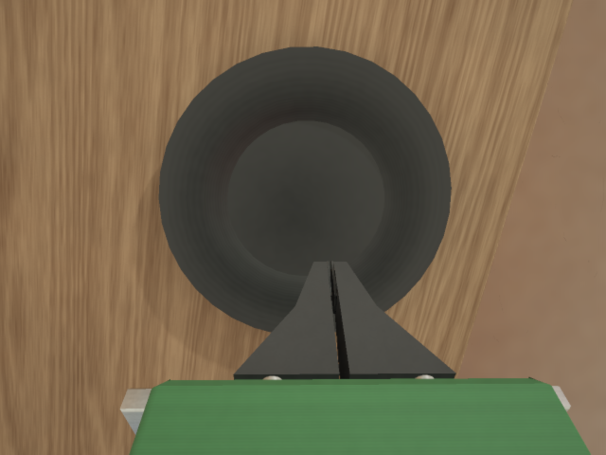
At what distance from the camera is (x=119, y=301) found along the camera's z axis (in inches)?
9.14

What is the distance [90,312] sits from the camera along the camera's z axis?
9.17 inches

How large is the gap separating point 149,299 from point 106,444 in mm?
117

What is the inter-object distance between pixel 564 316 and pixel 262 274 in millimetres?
603

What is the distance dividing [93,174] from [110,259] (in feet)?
0.168

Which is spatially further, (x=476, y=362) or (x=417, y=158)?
(x=476, y=362)

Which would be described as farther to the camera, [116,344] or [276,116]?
[116,344]

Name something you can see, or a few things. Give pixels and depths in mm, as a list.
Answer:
- plate (303, 182): 215 mm

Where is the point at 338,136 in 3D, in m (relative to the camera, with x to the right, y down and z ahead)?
(0.020, -0.052, 0.209)

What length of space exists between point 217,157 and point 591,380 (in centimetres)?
63.6

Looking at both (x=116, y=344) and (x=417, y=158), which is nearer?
(x=417, y=158)

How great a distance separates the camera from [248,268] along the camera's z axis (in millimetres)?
223

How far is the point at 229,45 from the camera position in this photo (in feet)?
0.651

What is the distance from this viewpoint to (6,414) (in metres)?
0.248

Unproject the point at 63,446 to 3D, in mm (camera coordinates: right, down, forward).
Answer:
(-166, 153, 257)

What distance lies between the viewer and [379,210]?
0.222 m

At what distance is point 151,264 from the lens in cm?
22.7

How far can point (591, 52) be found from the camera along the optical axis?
2.066ft
